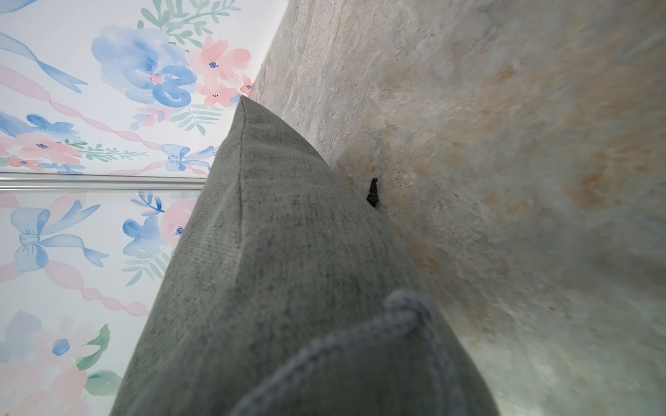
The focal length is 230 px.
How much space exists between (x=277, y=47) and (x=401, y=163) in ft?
0.892

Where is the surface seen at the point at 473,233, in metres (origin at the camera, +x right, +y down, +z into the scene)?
(0.085, 0.013, 0.128)

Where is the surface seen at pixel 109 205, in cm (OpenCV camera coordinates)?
(-58.8, -0.8, 65.5)

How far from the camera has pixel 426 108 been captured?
148mm

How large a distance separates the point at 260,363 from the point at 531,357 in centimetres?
12.8

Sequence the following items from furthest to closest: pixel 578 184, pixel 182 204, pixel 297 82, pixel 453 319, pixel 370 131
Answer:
pixel 182 204 > pixel 297 82 > pixel 370 131 > pixel 453 319 > pixel 578 184

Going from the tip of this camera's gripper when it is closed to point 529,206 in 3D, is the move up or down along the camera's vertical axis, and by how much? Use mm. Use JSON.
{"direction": "up", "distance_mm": 52}

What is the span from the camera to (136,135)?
0.538 meters

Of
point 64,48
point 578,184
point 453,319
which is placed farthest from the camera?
point 64,48

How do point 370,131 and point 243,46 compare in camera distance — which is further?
point 243,46

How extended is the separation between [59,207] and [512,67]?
909 millimetres

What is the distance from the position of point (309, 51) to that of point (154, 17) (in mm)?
252

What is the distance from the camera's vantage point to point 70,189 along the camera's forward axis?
624 mm

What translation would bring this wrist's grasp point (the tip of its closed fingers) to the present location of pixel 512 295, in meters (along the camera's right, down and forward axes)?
(0.095, -0.010, 0.020)

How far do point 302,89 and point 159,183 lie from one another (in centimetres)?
65.4

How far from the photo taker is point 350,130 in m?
0.206

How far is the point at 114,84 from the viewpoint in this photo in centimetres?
41.3

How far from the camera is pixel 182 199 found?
760mm

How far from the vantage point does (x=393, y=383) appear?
0.209 ft

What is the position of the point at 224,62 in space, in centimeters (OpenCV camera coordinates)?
(-16.4, -23.7, 40.8)

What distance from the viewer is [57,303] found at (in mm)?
544

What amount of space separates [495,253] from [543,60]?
0.085m

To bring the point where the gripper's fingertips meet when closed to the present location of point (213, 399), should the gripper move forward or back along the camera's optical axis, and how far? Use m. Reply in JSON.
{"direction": "back", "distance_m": 0.039}

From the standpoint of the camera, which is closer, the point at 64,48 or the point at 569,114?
the point at 569,114

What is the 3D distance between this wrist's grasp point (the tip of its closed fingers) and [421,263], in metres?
0.090

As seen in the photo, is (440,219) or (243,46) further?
(243,46)

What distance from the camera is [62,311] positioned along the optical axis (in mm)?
545
